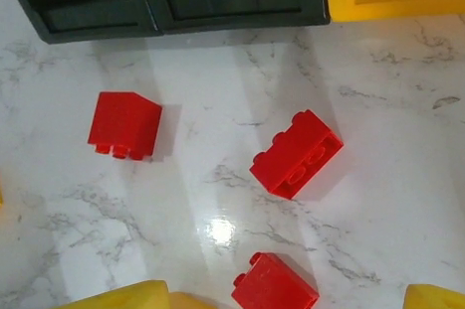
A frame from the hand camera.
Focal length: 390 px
To guide a person at the camera from the square red lego at 125,123 to the flat red lego at 275,297, do I say go left or right?
=> right
Is it untrue that the square red lego at 125,123 is not left of the tilted red lego at 296,154?
=> yes
Measuring distance in pixels from the image's bottom edge, which of the square red lego at 125,123 or the flat red lego at 275,297 is closer?
=> the flat red lego
Reading the picture as a north-up map, is the flat red lego at 275,297 further north than the square red lego at 125,123?
=> no
